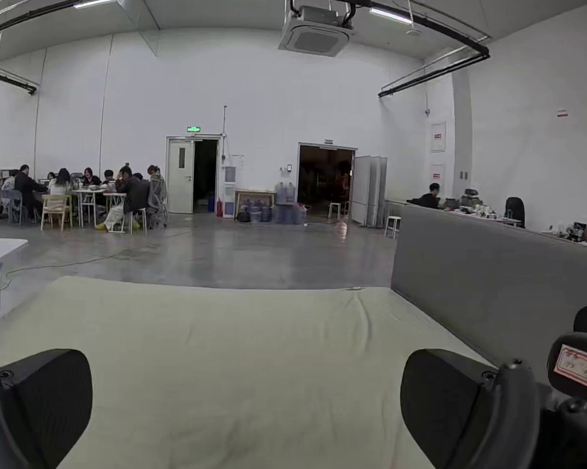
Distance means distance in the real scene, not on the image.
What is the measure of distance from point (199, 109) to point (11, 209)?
524.3 cm

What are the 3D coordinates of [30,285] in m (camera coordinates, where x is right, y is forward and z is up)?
(-2.524, 1.803, -0.567)

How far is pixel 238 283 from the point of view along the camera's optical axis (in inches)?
113.27

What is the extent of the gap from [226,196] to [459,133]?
6753 millimetres

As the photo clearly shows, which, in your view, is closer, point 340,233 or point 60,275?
point 60,275

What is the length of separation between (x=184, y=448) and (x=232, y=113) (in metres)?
7.215

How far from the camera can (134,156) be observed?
620.0cm

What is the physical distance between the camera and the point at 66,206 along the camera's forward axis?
155.01 inches

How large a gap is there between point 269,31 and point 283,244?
5973 millimetres

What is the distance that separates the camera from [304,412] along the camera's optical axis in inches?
26.13

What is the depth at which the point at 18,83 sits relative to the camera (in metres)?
4.034

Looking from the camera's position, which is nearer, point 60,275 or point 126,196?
point 60,275

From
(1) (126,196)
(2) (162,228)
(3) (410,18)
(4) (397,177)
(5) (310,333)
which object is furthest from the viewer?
(4) (397,177)

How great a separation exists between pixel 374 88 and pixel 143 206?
7.012m

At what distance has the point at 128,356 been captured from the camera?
75.5 centimetres

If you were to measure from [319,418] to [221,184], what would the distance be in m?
6.625

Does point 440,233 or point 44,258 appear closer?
point 440,233

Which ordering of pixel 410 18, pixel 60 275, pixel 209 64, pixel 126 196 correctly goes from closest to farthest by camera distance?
pixel 60 275
pixel 410 18
pixel 126 196
pixel 209 64

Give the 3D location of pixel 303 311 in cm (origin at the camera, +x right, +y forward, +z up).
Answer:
(5.6, 128.1, -36.4)

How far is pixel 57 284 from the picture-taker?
3.582 feet

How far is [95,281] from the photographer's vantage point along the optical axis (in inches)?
49.31

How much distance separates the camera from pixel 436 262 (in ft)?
4.097

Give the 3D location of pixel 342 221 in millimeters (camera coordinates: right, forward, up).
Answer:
(1367, 7524, 340)
